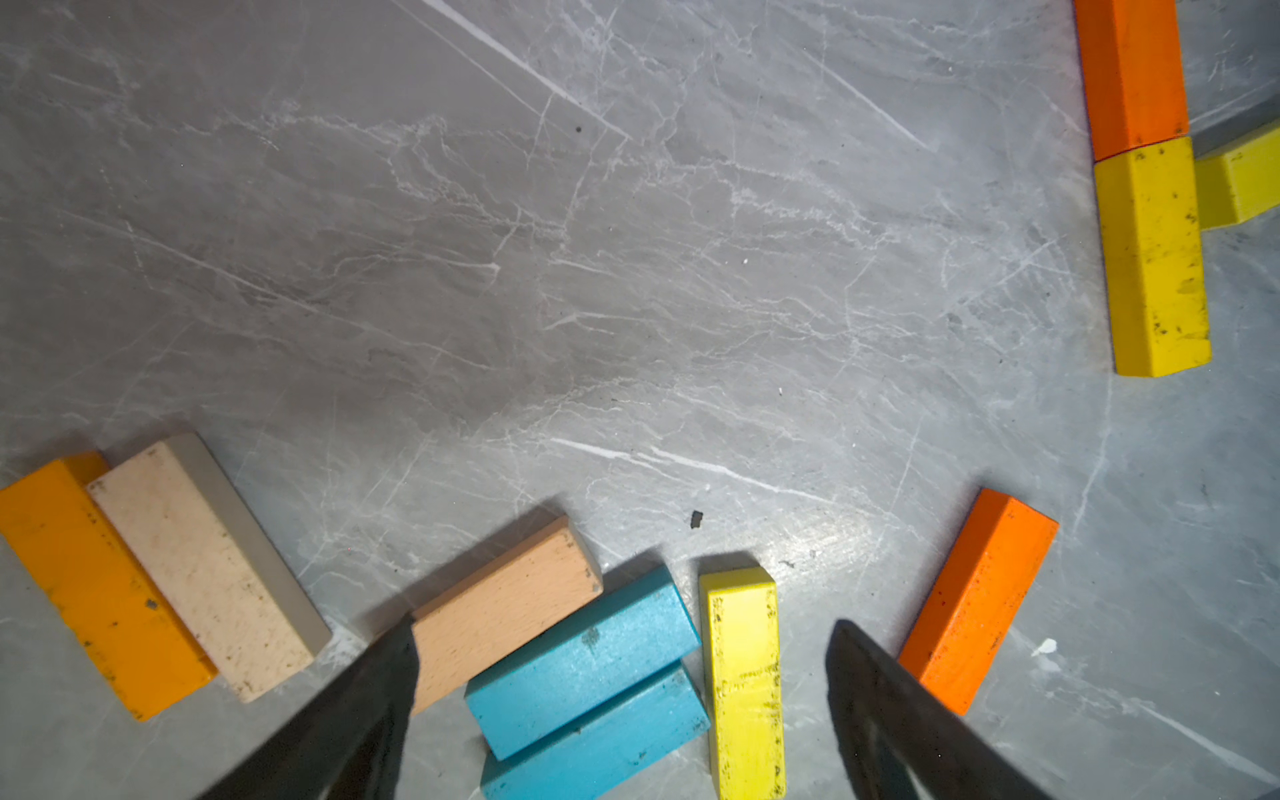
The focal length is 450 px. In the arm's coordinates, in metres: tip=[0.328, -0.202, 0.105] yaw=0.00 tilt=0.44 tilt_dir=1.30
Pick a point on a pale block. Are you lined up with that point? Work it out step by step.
Pale block: pixel (201, 561)
Spot straight below the gripper: (599, 513)
Offset right in the image ≈ -0.138 m
Offset up in the image ≈ -0.006 m
Image right, in the arm's axes = (cos(yaw), sin(yaw)) = (cos(0.00), sin(0.00)) = (1.000, 0.000)
Image up, in the arm's axes = (-sin(yaw), cos(yaw)) = (0.000, 1.000)
Move = offset right × image right + offset up × image up = -0.138 × (1.000, 0.000) + (-0.006) × (0.000, 1.000) = (-0.138, -0.006) m
Goal = tip + move = (0.328, -0.202) + (-0.138, -0.006) = (0.190, -0.208) m
Length of the move = √((-0.138)² + (-0.006)²) = 0.138 m
Lined up (within 0.02 m)? 0.138 ≥ 0.02, so no
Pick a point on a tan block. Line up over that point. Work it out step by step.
Tan block: pixel (505, 601)
Spot straight below the gripper: (599, 513)
Offset right in the image ≈ -0.036 m
Offset up in the image ≈ -0.026 m
Image right, in the arm's axes = (cos(yaw), sin(yaw)) = (cos(0.00), sin(0.00)) = (1.000, 0.000)
Image up, in the arm's axes = (-sin(yaw), cos(yaw)) = (0.000, 1.000)
Move = offset right × image right + offset up × image up = -0.036 × (1.000, 0.000) + (-0.026) × (0.000, 1.000) = (-0.036, -0.026) m
Goal = tip + move = (0.328, -0.202) + (-0.036, -0.026) = (0.292, -0.228) m
Length of the move = √((-0.036)² + (-0.026)²) = 0.044 m
Lined up already (within 0.02 m)? 0.044 ≥ 0.02, so no
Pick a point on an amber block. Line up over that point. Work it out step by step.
Amber block: pixel (98, 581)
Spot straight below the gripper: (599, 513)
Offset right in the image ≈ -0.171 m
Offset up in the image ≈ -0.011 m
Image right, in the arm's axes = (cos(yaw), sin(yaw)) = (cos(0.00), sin(0.00)) = (1.000, 0.000)
Image up, in the arm's axes = (-sin(yaw), cos(yaw)) = (0.000, 1.000)
Move = offset right × image right + offset up × image up = -0.171 × (1.000, 0.000) + (-0.011) × (0.000, 1.000) = (-0.171, -0.011) m
Goal = tip + move = (0.328, -0.202) + (-0.171, -0.011) = (0.157, -0.213) m
Length of the move = √((-0.171)² + (-0.011)²) = 0.171 m
Lined up already (within 0.02 m)? 0.171 ≥ 0.02, so no
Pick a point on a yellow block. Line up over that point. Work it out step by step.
Yellow block: pixel (741, 678)
Spot straight below the gripper: (599, 513)
Offset right in the image ≈ 0.057 m
Offset up in the image ≈ -0.062 m
Image right, in the arm's axes = (cos(yaw), sin(yaw)) = (cos(0.00), sin(0.00)) = (1.000, 0.000)
Image up, in the arm's axes = (-sin(yaw), cos(yaw)) = (0.000, 1.000)
Move = offset right × image right + offset up × image up = 0.057 × (1.000, 0.000) + (-0.062) × (0.000, 1.000) = (0.057, -0.062) m
Goal = tip + move = (0.328, -0.202) + (0.057, -0.062) = (0.385, -0.264) m
Length of the move = √(0.057² + (-0.062)²) = 0.084 m
Lined up already (within 0.02 m)? 0.084 ≥ 0.02, so no
